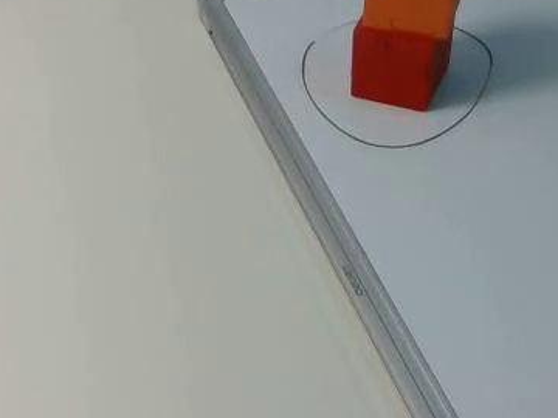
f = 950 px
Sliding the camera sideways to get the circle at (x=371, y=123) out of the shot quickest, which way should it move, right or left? left
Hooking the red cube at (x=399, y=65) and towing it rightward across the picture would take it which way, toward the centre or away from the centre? away from the centre
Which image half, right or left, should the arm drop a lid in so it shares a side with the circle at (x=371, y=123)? right
